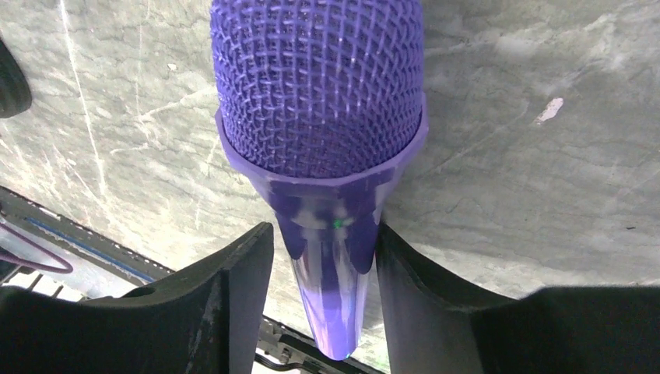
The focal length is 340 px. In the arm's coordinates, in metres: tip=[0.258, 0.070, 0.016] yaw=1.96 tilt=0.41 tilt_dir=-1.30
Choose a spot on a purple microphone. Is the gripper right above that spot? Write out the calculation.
Purple microphone: pixel (321, 120)
Where the gripper would land: (332, 211)
Gap right in the image ≈ 0.016 m (measured parallel to the ground, though from here the point appears left of the landing spot)
Gap up in the image ≈ 0.081 m
Image right, in the arm's axes = (cos(yaw), sin(yaw)) = (cos(1.96), sin(1.96)) = (-0.379, 0.925)
Image up, in the arm's axes = (-sin(yaw), cos(yaw)) = (-0.925, -0.379)
Move = gap right · image right + gap up · image up = 0.016 · (-0.379, 0.925) + 0.081 · (-0.925, -0.379) = (-0.081, -0.016) m
New position = tip + move = (0.258, 0.070) + (-0.081, -0.016) = (0.177, 0.054) m
Distance to move = √((-0.081)² + (-0.016)²) = 0.083 m
Lined up (within 0.02 m)? 0.083 ≥ 0.02, so no
